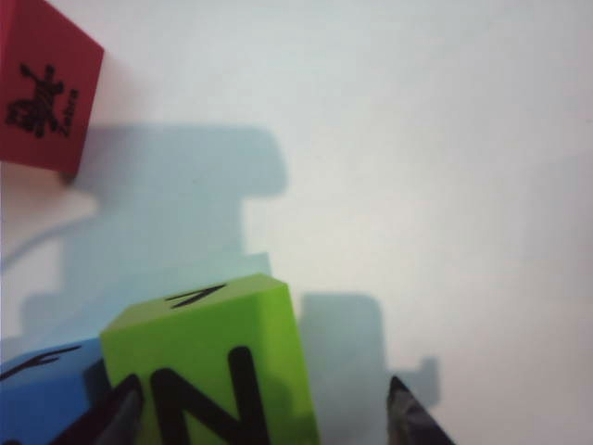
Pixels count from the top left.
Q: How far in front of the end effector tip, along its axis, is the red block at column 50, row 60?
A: Roughly 3.0 in
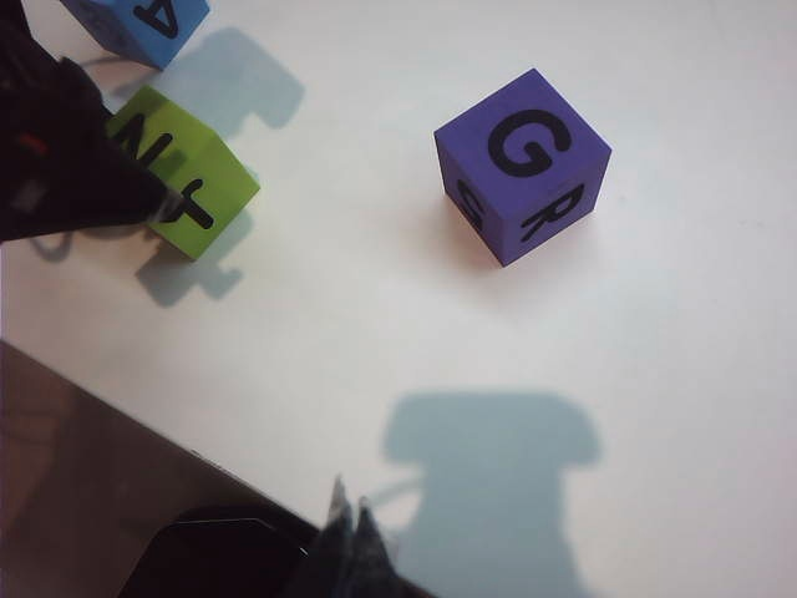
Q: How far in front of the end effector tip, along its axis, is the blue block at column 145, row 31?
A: Roughly 10.9 in
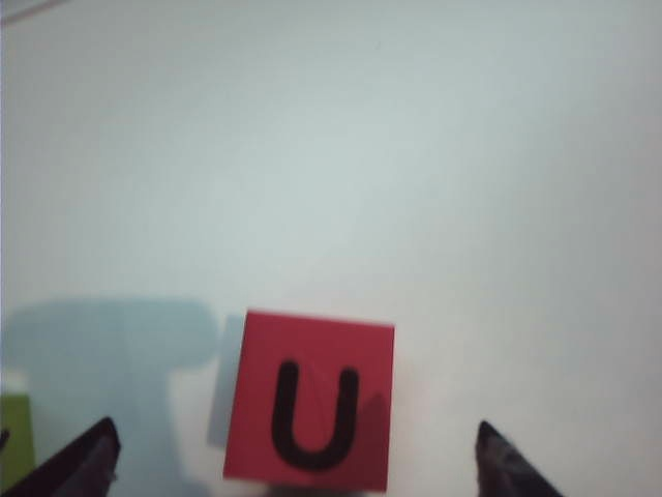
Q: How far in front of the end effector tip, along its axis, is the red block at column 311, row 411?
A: Roughly 1.6 in
